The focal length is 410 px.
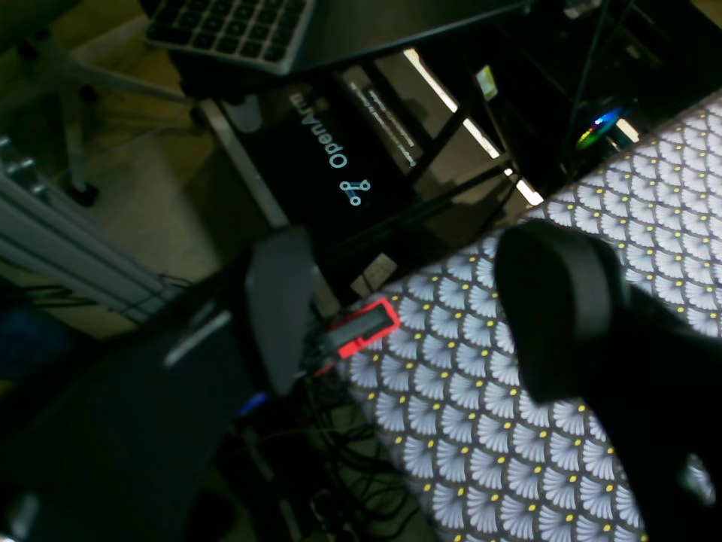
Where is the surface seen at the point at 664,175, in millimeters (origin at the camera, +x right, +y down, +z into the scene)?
(326, -103, 399)

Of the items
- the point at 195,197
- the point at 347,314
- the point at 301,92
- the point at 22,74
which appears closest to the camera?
the point at 347,314

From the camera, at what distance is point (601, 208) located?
0.386 meters

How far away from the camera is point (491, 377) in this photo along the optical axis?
1.077 feet

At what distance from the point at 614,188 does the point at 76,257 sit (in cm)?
56.7

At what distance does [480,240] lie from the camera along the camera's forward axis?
37.8 cm

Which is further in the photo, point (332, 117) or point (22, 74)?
point (22, 74)

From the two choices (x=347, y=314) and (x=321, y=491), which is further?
(x=321, y=491)

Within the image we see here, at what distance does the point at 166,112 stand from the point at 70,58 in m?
0.286

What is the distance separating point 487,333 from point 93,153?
147.0 cm

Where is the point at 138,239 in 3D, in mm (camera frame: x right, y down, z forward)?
(-627, -89, 1267)

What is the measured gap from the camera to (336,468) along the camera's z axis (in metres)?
0.949

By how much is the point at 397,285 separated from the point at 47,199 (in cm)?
33.0

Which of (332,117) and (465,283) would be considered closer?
(465,283)

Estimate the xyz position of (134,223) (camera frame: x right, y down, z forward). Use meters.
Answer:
(-0.648, -0.138, 1.288)

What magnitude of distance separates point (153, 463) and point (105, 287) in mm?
528

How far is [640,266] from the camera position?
361 mm

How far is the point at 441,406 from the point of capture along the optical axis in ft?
1.055

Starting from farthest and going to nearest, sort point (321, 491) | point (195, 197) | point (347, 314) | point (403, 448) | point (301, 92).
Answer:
point (195, 197)
point (301, 92)
point (321, 491)
point (347, 314)
point (403, 448)

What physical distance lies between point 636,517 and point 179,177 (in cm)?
139.6

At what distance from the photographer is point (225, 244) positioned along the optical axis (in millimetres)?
1251

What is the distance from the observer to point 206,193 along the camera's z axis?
1.324 m

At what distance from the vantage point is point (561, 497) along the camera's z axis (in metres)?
0.291
